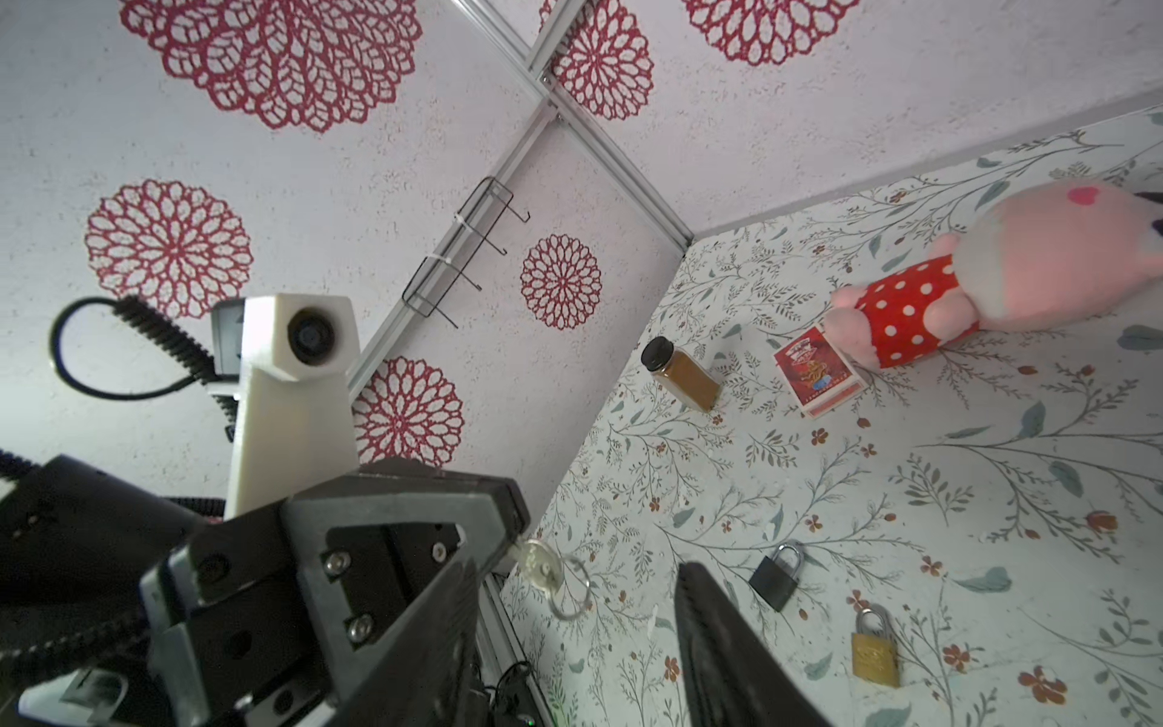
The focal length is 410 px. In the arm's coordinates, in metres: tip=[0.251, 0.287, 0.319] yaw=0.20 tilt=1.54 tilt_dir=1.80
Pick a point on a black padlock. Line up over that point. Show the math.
Black padlock: at (777, 579)
Spot straight below the gripper: below the image
Error right in the image ≈ -0.064 m
Error up in the image ≈ 0.154 m
Image right, in the arm's axes = (cos(yaw), sin(yaw)) = (cos(0.20), sin(0.20)) = (0.980, 0.199)
Image up, in the arm's axes = (-sin(yaw), cos(yaw)) = (-0.199, 0.980)
Move = error right * image right + error up * image up = -0.064 * (0.980, 0.199) + 0.154 * (-0.199, 0.980) = (-0.093, 0.138) m
Target = tip + move = (0.251, 0.287) + (-0.093, 0.138) = (0.158, 0.425) m
Distance to move = sqrt((-0.093)^2 + 0.138^2) = 0.166 m
Lined up before moving (within 0.02 m)? 0.166 >= 0.02, so no
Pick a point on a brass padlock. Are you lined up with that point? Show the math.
Brass padlock: at (874, 649)
Spot straight below the gripper: below the image
Error right in the image ≈ -0.023 m
Error up in the image ≈ 0.087 m
Image right, in the arm's axes = (cos(yaw), sin(yaw)) = (cos(0.20), sin(0.20)) = (0.980, 0.199)
Image up, in the arm's axes = (-sin(yaw), cos(yaw)) = (-0.199, 0.980)
Move = error right * image right + error up * image up = -0.023 * (0.980, 0.199) + 0.087 * (-0.199, 0.980) = (-0.040, 0.081) m
Target = tip + move = (0.251, 0.287) + (-0.040, 0.081) = (0.211, 0.368) m
Distance to move = sqrt((-0.040)^2 + 0.081^2) = 0.090 m
Lined up (within 0.02 m)? 0.090 >= 0.02, so no
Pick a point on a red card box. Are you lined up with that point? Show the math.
Red card box: at (818, 375)
Spot straight below the gripper: below the image
Error right in the image ≈ 0.065 m
Error up in the image ≈ 0.288 m
Image right, in the arm's axes = (cos(yaw), sin(yaw)) = (cos(0.20), sin(0.20)) = (0.980, 0.199)
Image up, in the arm's axes = (-sin(yaw), cos(yaw)) = (-0.199, 0.980)
Move = error right * image right + error up * image up = 0.065 * (0.980, 0.199) + 0.288 * (-0.199, 0.980) = (0.006, 0.295) m
Target = tip + move = (0.251, 0.287) + (0.006, 0.295) = (0.257, 0.582) m
Distance to move = sqrt(0.006^2 + 0.295^2) = 0.295 m
Lined up (within 0.02 m)? 0.295 >= 0.02, so no
